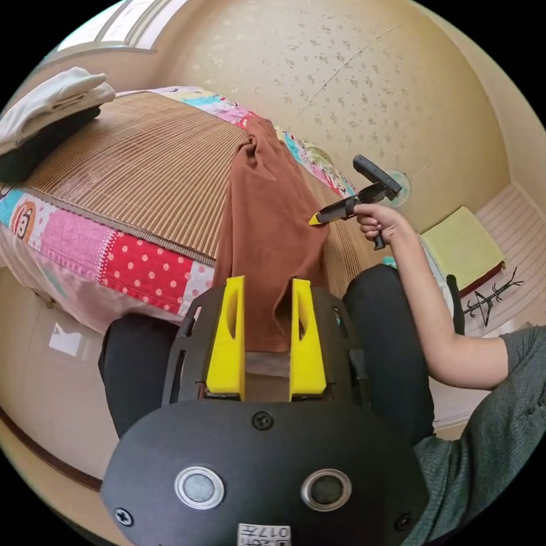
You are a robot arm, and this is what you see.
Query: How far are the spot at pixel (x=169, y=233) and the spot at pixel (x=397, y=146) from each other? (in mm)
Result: ~2102mm
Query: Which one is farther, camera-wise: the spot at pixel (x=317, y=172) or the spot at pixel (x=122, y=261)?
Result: the spot at pixel (x=317, y=172)
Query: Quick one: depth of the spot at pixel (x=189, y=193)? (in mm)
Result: ~275mm
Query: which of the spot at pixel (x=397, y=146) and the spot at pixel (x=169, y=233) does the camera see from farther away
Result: the spot at pixel (x=397, y=146)
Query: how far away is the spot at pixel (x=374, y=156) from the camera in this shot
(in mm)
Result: ~1382mm
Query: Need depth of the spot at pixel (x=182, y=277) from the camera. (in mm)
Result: ~205mm
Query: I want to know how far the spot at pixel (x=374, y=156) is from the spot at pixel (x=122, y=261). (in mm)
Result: ~2059mm
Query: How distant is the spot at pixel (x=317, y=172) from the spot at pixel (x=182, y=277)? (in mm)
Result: ~1156mm
